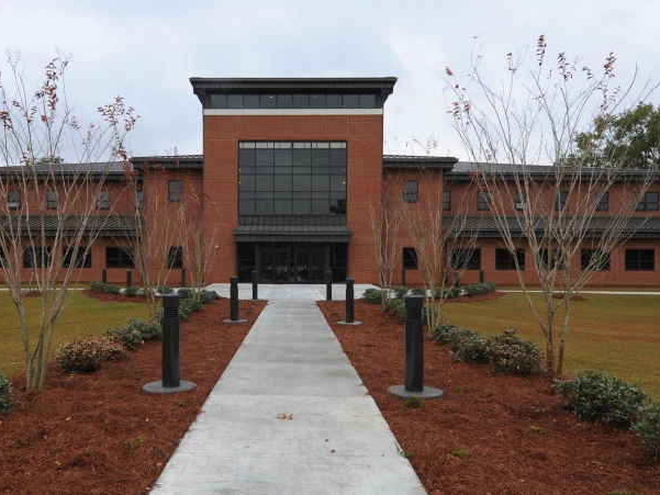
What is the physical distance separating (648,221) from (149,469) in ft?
133

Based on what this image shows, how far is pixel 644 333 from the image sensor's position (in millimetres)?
16257

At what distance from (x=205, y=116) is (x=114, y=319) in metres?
20.4

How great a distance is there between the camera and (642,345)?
44.9ft

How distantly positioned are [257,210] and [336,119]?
7.67 m

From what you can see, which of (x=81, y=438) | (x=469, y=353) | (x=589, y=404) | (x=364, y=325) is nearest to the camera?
(x=81, y=438)

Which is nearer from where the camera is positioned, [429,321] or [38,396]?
[38,396]

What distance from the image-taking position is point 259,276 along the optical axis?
3438 cm

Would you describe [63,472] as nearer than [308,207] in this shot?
Yes

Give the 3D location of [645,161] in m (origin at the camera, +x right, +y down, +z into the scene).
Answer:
(29.28, -8.01, 52.44)

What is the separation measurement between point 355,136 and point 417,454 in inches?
1209

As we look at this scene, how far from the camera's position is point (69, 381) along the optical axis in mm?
7282

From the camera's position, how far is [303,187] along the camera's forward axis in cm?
3453

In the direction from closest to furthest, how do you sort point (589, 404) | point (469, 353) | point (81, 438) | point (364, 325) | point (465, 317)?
point (81, 438), point (589, 404), point (469, 353), point (364, 325), point (465, 317)

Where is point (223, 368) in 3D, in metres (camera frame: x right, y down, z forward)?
(-1.77, 2.00, 8.76)

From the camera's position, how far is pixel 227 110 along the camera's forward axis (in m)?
33.5

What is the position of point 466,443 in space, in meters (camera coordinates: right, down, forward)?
(1.30, 1.89, 5.28)

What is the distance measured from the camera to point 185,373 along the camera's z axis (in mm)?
8251

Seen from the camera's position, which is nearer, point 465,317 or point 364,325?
point 364,325

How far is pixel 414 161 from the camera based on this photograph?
1336 inches

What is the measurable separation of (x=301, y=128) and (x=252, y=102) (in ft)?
11.7

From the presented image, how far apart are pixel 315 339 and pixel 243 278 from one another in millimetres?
22947

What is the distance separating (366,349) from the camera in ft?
35.9
